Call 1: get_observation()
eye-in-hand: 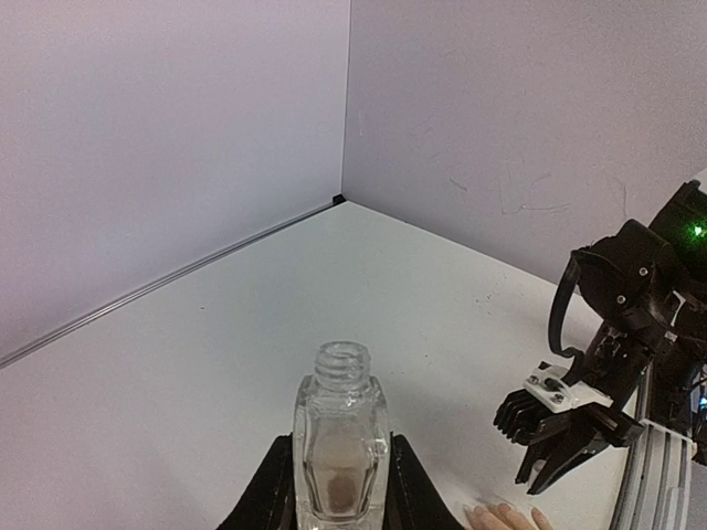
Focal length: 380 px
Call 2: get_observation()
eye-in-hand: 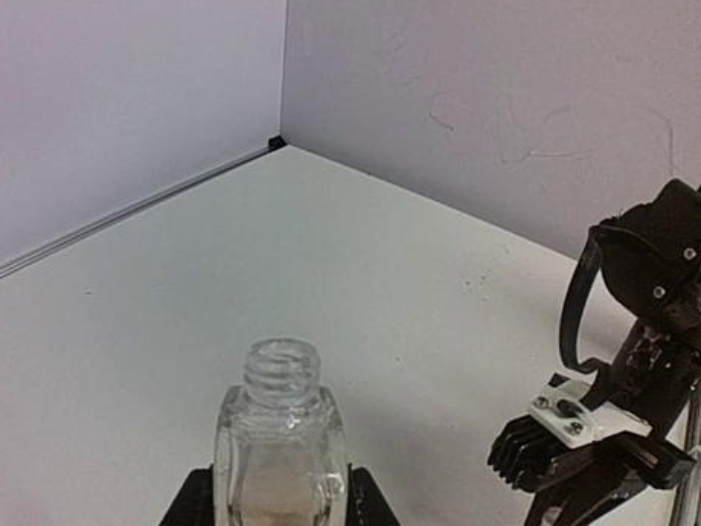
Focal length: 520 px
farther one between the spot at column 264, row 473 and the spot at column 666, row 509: spot at column 666, row 509
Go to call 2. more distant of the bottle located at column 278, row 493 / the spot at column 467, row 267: spot at column 467, row 267
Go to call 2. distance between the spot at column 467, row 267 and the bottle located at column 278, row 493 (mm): 584
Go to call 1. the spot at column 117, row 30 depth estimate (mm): 404
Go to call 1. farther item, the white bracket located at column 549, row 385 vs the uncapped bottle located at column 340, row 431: white bracket
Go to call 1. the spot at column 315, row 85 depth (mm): 750
